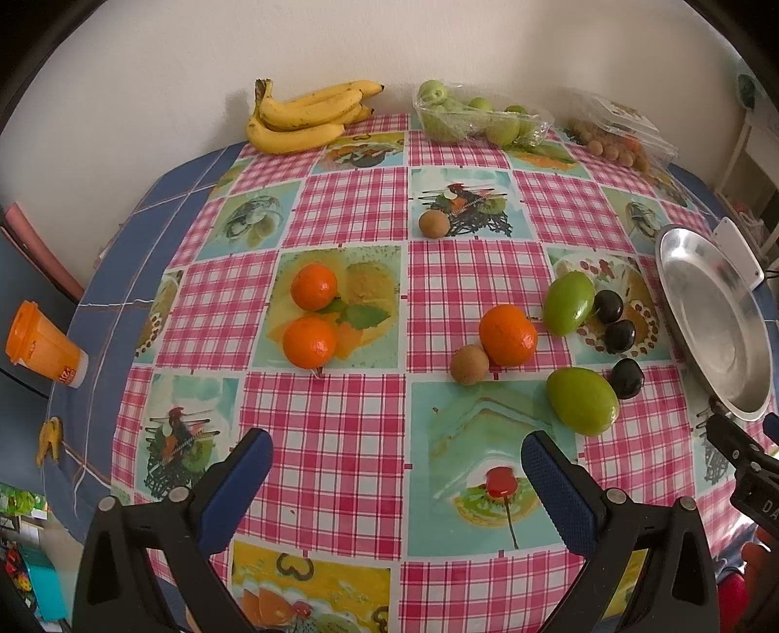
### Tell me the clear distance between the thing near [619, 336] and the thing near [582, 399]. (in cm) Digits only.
4

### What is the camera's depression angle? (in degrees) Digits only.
59

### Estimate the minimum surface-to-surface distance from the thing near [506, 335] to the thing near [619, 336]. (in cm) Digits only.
7

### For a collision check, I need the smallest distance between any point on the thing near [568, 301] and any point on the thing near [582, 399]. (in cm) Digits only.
3

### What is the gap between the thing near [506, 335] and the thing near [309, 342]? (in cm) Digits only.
9

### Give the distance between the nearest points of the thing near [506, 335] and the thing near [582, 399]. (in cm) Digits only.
2

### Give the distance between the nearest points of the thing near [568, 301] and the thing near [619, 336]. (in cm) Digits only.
2

